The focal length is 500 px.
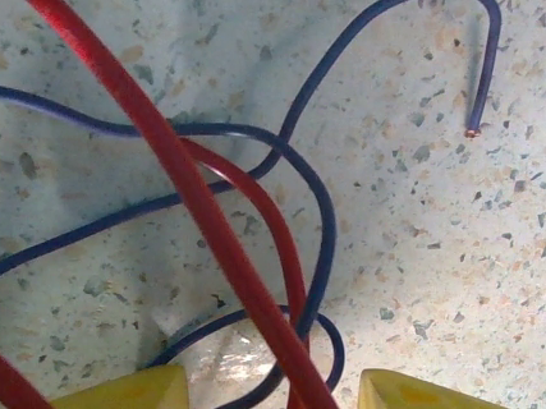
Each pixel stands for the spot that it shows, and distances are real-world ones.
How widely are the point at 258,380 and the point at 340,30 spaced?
0.223 feet

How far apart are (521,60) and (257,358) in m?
0.079

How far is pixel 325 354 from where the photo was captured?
10.4 centimetres

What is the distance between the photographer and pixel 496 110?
101mm

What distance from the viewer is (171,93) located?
2.97 inches

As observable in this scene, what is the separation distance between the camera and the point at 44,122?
0.070 m

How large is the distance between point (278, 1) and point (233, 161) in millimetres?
26

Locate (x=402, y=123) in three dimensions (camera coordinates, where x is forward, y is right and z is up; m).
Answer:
(0.093, 0.024, 0.015)

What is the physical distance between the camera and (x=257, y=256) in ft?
0.296

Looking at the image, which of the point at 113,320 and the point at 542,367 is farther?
the point at 542,367

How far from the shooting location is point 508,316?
0.405ft

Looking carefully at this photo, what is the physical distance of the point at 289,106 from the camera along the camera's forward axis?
83mm

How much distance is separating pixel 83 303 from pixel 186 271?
0.057ft

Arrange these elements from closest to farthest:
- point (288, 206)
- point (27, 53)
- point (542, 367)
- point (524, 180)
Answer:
point (27, 53) < point (288, 206) < point (524, 180) < point (542, 367)

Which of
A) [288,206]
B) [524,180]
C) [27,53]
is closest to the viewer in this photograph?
[27,53]

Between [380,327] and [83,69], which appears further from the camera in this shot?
[380,327]

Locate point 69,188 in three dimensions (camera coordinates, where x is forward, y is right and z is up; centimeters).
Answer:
(7.4, -3.1, 0.2)

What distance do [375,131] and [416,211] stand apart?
2.1 centimetres

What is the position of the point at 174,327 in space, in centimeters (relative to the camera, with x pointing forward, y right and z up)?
(8.8, -1.8, -2.2)

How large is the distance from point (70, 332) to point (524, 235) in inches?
3.91

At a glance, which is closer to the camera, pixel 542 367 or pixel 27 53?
pixel 27 53

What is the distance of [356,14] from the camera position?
83 millimetres

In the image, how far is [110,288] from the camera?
0.082 metres
